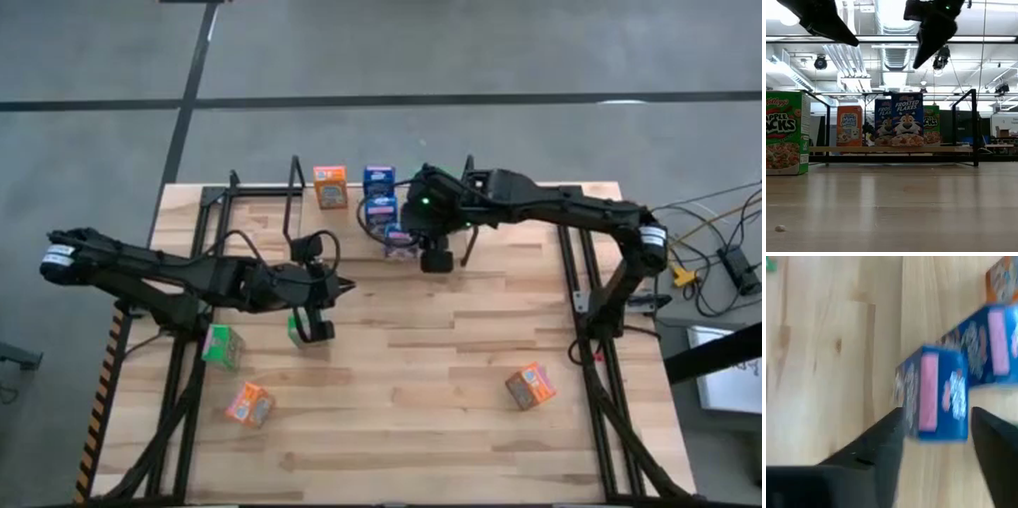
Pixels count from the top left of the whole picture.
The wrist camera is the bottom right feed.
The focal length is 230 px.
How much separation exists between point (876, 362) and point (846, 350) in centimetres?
4.3

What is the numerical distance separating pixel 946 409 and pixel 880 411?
0.555ft

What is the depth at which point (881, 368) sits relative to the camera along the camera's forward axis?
13.04 inches

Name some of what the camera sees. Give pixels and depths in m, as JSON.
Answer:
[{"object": "blue box", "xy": [933, 392], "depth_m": 0.166}]

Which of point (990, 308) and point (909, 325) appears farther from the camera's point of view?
point (909, 325)

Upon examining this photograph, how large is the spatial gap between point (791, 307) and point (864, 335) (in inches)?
3.93

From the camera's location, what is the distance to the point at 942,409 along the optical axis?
0.539ft

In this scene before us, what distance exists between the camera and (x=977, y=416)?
93 millimetres

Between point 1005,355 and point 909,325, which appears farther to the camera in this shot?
point 909,325

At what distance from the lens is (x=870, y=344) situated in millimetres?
332

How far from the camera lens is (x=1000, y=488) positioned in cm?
7.4

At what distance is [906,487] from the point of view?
274 mm

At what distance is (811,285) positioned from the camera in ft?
1.07

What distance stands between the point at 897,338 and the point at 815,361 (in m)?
0.12

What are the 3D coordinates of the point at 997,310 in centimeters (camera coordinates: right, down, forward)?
(9.1, -6.2, 18.6)

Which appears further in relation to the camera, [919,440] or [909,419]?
[909,419]

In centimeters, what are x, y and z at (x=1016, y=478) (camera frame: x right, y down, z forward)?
(3.7, 2.8, 6.3)

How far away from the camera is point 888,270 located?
13.86 inches
